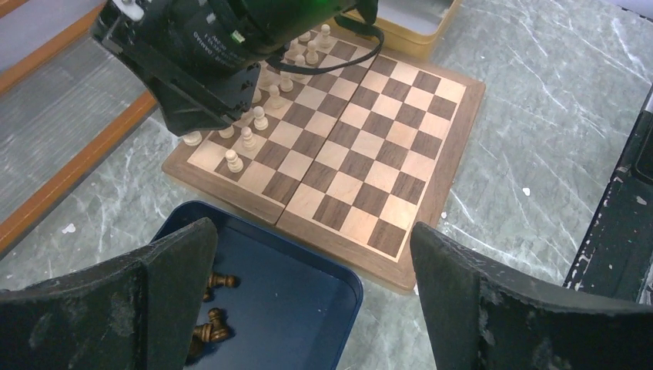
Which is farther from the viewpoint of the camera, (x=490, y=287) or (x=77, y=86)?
(x=77, y=86)

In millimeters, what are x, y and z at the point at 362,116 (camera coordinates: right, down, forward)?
(43, -83, 393)

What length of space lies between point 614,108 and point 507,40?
0.17m

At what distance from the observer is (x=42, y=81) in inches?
17.05

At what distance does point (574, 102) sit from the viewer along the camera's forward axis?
1.470 ft

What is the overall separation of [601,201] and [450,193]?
0.18 meters

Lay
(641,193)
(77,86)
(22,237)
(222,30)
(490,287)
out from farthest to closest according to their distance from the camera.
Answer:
(77,86)
(641,193)
(22,237)
(222,30)
(490,287)

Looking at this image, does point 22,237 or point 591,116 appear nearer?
point 22,237

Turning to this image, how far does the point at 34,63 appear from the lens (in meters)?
0.43

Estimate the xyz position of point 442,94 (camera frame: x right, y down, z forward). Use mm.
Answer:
(146, -116, 413)

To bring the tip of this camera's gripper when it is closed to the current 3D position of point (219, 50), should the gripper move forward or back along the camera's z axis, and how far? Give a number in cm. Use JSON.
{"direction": "forward", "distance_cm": 4.3}

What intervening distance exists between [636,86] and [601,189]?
199 mm

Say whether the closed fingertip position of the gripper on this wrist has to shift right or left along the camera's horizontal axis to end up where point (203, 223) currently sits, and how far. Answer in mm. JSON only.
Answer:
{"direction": "left", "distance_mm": 44}

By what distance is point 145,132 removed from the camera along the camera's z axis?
40.5 centimetres

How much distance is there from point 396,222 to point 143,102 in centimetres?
32.6

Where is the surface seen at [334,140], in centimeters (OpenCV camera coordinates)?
(1.0, -5.2, 37.6)

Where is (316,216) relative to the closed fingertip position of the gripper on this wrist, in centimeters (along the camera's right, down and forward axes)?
(-0.3, 1.2, 18.4)

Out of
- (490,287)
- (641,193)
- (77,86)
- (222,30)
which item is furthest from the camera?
(77,86)

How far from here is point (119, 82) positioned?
438 millimetres

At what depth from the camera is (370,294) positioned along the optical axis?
325 millimetres

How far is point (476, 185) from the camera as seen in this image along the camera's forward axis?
0.39 meters

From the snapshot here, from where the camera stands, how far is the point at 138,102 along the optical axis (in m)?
0.40

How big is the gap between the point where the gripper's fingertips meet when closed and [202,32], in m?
0.13

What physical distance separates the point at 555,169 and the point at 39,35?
704mm

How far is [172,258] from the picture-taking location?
0.350 ft

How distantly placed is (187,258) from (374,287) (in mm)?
243
